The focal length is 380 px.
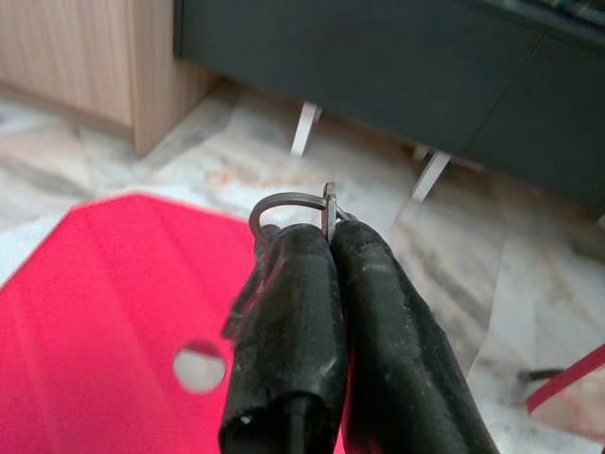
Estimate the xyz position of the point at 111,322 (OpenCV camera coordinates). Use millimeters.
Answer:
(-118, 64, 234)

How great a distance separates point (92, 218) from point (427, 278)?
79.4cm

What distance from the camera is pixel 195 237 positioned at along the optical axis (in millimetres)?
297

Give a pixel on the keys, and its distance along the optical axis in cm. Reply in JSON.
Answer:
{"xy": [287, 200], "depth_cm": 12.1}

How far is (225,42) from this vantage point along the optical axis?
2.902ft

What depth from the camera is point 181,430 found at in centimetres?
20.1

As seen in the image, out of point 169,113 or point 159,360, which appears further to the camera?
point 169,113

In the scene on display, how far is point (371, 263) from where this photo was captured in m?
0.070

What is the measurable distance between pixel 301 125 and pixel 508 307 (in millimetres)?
709

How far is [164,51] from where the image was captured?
87.8 centimetres

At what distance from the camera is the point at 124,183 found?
881mm

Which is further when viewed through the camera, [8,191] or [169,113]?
[169,113]

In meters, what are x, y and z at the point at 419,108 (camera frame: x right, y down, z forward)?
(0.278, -0.261, 0.887)

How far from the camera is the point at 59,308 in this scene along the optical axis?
0.760ft

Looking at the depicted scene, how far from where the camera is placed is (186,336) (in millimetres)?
239

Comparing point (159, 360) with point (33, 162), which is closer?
point (159, 360)

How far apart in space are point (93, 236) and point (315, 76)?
732 mm

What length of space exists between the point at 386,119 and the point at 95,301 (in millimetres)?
816
